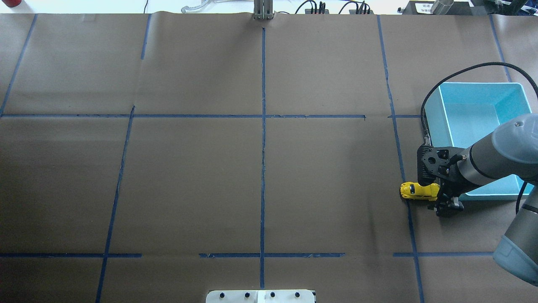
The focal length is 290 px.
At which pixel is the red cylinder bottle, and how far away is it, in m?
(10, 3), 1.163 m
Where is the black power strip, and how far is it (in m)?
(364, 9), 1.133 m
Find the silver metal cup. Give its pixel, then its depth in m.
(439, 7), 1.073 m
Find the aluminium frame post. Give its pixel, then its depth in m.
(263, 9), 0.993 m
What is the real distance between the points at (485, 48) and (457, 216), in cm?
59.8
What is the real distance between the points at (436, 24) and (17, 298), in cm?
146.7
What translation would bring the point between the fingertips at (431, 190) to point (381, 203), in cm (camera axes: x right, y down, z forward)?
-9.4, 4.7, 7.8
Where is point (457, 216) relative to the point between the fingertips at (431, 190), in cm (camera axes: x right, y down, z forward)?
11.0, 8.1, 6.8
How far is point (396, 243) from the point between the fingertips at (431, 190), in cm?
16.4
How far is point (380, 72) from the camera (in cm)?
96.2
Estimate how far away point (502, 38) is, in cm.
102.0
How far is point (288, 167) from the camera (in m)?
0.843
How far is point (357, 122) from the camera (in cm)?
89.4
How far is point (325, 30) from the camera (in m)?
1.017
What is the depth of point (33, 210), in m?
0.788
